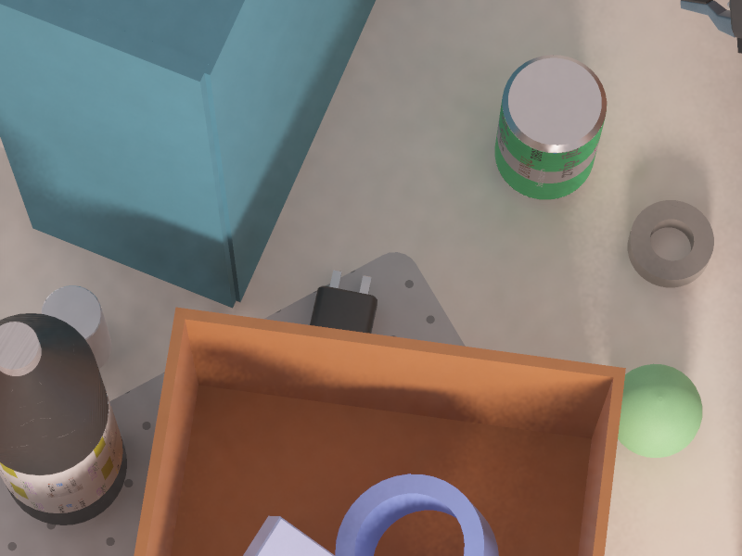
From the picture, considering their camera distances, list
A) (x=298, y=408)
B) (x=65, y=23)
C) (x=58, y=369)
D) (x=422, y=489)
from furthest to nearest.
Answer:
1. (x=298, y=408)
2. (x=422, y=489)
3. (x=58, y=369)
4. (x=65, y=23)

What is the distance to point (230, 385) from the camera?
6.309 feet

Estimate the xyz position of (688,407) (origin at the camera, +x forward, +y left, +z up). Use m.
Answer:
(1.877, -0.222, -0.090)

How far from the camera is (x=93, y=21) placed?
60.72 inches

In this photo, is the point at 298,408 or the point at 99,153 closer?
the point at 99,153

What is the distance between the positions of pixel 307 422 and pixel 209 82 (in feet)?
1.448

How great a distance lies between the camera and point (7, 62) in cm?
163.9

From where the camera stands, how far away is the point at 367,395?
74.69 inches

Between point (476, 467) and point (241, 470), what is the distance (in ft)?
0.550

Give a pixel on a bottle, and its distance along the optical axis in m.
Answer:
[56, 423], 1.677 m

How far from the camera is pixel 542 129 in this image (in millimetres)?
1885

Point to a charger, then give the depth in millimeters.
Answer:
(344, 307), 1934 millimeters

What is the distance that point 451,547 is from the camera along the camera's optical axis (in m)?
1.902

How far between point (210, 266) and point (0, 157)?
213 mm

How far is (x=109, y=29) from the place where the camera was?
1541mm

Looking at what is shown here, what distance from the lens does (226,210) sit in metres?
1.763

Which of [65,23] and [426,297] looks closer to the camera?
[65,23]

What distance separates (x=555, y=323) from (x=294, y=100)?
0.266 meters

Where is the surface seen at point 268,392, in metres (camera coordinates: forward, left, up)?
(1.928, 0.074, -0.082)
